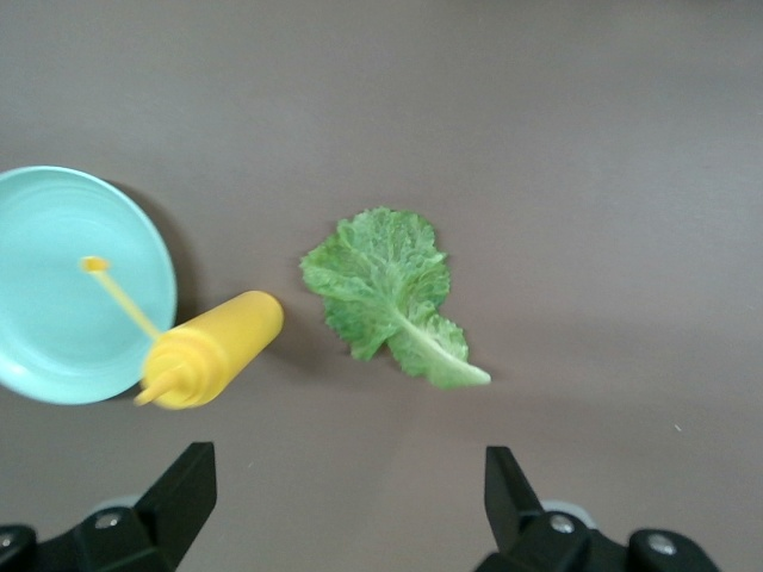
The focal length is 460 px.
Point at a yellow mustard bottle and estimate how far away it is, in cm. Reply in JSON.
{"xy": [192, 362], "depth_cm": 25.2}
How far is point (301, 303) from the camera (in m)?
0.40
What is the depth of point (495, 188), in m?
0.38
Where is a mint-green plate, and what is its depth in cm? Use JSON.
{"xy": [73, 350], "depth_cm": 40.6}
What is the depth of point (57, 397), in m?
0.40
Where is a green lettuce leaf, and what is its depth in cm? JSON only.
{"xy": [379, 273], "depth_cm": 37.0}
